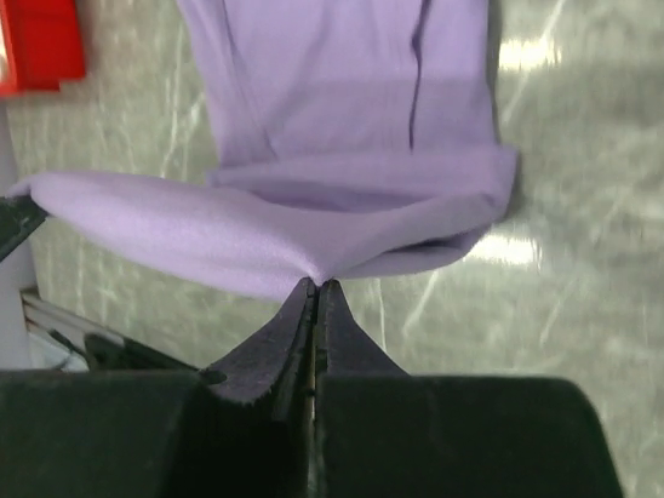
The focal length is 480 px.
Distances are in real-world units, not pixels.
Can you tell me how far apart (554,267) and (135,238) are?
22.7 cm

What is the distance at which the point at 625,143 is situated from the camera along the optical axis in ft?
0.782

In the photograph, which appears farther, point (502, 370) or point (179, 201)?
point (502, 370)

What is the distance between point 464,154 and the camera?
0.931 feet

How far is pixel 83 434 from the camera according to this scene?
1.25 inches

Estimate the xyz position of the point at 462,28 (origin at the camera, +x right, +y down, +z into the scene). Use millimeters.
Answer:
(76, -128, 270)

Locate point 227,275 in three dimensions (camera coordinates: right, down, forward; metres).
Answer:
(-0.042, 0.011, 0.193)

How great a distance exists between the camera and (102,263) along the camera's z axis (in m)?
0.580

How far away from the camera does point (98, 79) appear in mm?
494

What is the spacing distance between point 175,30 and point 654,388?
440 mm

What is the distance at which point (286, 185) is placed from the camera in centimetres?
36.0

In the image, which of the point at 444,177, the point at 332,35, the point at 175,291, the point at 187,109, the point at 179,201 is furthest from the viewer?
the point at 175,291

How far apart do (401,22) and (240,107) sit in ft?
0.508

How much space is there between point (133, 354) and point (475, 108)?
0.486 m

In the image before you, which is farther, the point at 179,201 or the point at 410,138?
the point at 410,138

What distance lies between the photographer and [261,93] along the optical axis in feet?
1.213

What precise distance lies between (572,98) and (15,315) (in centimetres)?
82.1

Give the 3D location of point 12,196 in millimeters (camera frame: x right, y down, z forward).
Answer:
(-190, -31, 281)

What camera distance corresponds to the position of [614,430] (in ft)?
0.911

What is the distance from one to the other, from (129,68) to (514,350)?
1.404ft

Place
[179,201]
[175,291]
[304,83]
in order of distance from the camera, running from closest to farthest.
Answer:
[179,201], [304,83], [175,291]

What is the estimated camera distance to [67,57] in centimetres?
48.2
